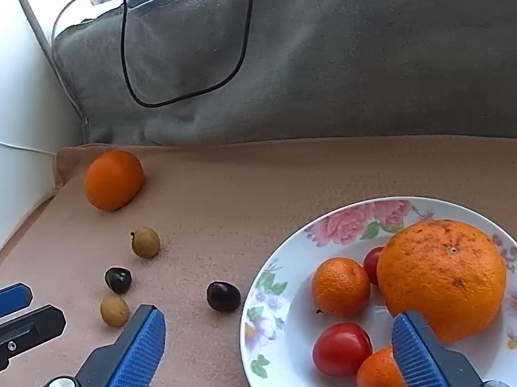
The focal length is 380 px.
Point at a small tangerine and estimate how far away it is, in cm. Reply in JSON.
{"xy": [340, 286], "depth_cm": 21.4}
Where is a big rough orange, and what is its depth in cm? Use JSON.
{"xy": [441, 279], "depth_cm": 16.8}
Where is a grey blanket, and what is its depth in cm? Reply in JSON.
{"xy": [395, 39], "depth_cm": 25.8}
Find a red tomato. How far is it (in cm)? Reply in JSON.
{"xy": [341, 349], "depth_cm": 18.9}
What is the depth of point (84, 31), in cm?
39.7
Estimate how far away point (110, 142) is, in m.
0.499
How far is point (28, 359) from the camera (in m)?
0.273
